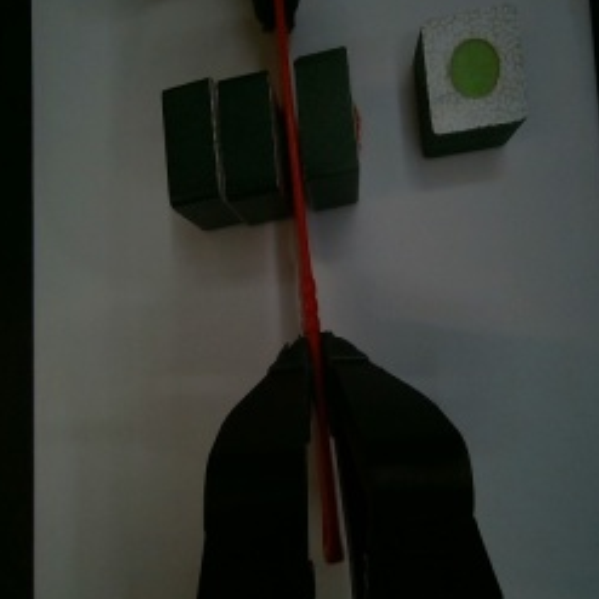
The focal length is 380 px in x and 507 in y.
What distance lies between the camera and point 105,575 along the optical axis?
0.567 ft

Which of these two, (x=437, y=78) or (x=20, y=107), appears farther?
(x=20, y=107)

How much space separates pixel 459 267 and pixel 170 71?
14.9cm

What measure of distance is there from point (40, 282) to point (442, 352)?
190 mm

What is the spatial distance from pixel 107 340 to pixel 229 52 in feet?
0.38

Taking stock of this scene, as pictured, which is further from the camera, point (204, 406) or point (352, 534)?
point (204, 406)

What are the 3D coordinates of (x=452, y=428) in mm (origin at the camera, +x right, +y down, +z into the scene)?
(31, 20, 77)

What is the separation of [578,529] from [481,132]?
0.12 meters

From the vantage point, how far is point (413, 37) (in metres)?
0.17

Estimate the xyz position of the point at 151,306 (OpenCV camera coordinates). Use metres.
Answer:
(-0.069, 0.003, 0.176)

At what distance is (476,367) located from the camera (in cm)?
15.8

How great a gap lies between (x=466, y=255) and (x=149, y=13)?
17.1 cm

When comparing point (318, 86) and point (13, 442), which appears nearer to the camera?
point (318, 86)

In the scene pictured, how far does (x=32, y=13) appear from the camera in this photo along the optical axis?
19.0 centimetres

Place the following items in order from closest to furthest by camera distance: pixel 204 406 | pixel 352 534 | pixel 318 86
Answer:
pixel 352 534 → pixel 318 86 → pixel 204 406

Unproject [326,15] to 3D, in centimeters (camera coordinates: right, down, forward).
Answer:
(1.2, -9.7, 17.2)

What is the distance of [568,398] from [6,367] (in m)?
0.25

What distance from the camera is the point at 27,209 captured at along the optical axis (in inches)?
7.30

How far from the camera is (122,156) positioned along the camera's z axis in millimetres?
181

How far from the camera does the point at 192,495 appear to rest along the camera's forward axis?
169 mm

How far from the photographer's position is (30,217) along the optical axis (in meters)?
0.18

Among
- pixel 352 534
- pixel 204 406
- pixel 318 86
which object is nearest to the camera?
pixel 352 534

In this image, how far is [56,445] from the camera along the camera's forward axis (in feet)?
0.59
